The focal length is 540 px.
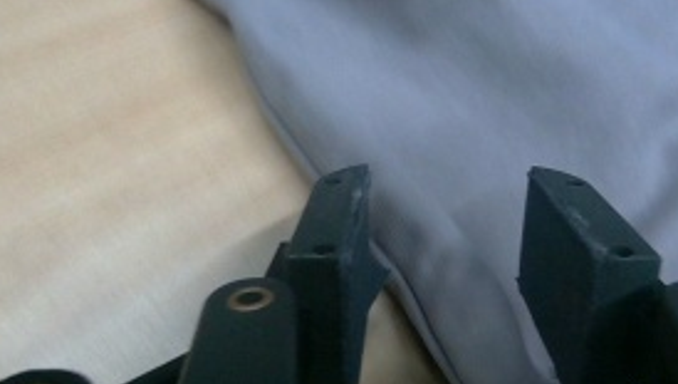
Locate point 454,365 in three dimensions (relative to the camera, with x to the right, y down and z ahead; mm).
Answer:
(19, 29, 87)

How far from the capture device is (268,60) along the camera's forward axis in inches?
4.69

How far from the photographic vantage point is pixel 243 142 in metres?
0.135

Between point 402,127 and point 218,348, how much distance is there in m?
0.059

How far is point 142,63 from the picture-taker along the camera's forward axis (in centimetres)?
14.8

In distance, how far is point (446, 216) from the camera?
96 millimetres

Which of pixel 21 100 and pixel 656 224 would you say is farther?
pixel 21 100

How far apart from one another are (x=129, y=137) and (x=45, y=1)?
0.179ft

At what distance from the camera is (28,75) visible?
0.475 ft

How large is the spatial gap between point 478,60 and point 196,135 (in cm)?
7.0

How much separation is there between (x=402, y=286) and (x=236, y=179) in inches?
2.06

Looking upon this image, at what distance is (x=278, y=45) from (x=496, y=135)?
51 millimetres

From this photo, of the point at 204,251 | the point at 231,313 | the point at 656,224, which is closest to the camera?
the point at 231,313

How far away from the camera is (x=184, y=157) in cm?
13.3

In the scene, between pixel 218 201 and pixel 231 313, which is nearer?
pixel 231 313

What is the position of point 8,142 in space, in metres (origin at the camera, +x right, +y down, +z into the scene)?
(-0.077, -0.012, 0.135)

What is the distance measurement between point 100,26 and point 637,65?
140 mm

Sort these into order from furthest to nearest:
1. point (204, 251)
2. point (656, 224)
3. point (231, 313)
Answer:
point (204, 251), point (656, 224), point (231, 313)

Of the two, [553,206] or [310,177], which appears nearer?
[553,206]

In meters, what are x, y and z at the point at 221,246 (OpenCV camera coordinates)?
(-0.026, 0.012, 0.122)

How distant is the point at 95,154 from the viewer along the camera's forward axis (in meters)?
0.134

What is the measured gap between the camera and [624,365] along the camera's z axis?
0.230 feet

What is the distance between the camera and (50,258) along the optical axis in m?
0.121
